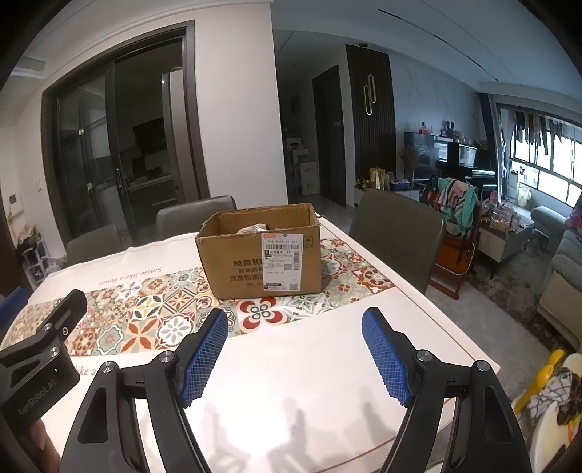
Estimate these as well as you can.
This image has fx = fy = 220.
How much is the width of the brown cardboard box, in inches?
Answer: 9.2 inches
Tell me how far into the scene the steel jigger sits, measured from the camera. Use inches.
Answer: No steel jigger visible
Find a white tablecloth. Give the pixel, then the depth in inches.
Answer: (291, 364), 12.5 inches
